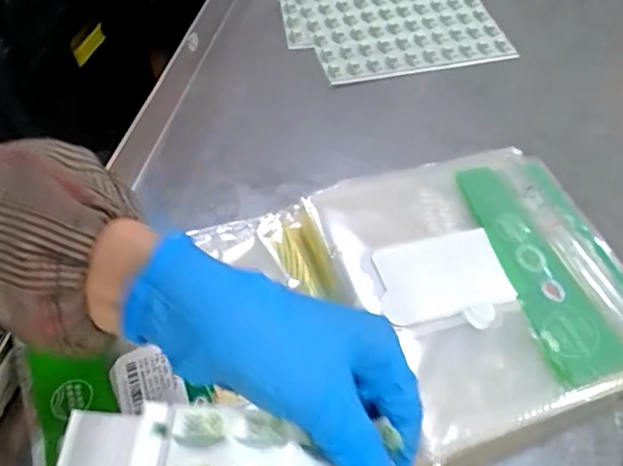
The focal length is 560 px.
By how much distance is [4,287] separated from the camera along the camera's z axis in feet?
0.822

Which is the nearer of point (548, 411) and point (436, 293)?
point (548, 411)

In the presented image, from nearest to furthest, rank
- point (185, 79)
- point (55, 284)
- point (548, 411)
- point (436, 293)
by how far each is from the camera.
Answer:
point (55, 284) → point (548, 411) → point (436, 293) → point (185, 79)

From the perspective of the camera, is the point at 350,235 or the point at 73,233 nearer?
the point at 73,233

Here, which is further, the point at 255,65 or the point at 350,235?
the point at 255,65

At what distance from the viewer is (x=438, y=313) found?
1.248 feet

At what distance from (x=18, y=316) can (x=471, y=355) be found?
26.1cm

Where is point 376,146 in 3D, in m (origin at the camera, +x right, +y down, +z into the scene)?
(0.059, -0.078, 0.507)

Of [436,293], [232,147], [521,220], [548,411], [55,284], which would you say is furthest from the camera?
[232,147]

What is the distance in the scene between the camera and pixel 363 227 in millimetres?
417

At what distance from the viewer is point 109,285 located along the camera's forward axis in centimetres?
26.0

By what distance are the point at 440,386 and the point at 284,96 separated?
1.058 ft

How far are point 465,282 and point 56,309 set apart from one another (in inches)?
10.38

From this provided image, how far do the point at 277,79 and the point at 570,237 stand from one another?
0.315 m

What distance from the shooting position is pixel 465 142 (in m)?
0.508

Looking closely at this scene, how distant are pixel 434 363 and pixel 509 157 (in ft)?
0.741

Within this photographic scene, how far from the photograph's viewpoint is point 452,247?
1.364 ft

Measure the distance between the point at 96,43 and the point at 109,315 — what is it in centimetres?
94.9

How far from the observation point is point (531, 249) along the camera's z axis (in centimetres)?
42.6

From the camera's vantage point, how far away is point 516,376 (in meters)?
0.360

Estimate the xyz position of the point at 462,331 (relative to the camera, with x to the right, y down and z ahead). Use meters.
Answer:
(0.102, 0.066, 0.375)

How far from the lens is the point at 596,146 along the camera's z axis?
1.741 feet

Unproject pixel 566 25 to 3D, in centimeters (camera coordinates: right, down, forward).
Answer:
(37.0, -30.1, 79.5)
